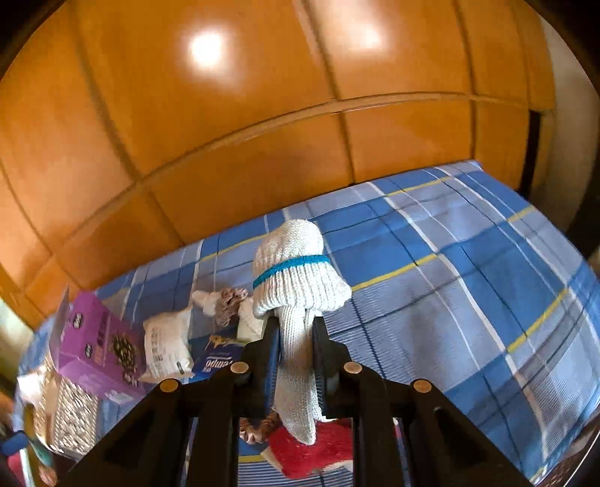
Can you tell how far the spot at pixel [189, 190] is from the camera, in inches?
15.2 inches from the camera.
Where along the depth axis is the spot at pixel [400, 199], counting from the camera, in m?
The camera is 0.361 meters from the spot at pixel [400, 199].
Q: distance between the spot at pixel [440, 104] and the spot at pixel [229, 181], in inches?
Close to 19.1 inches.
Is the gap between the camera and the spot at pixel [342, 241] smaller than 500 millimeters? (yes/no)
yes
